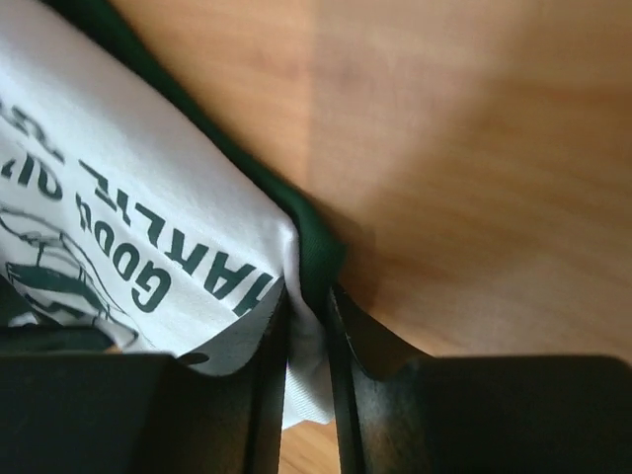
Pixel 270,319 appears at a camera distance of 4.0 in.
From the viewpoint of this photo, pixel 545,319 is 4.0 in away.
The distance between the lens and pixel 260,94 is 4.4 in.
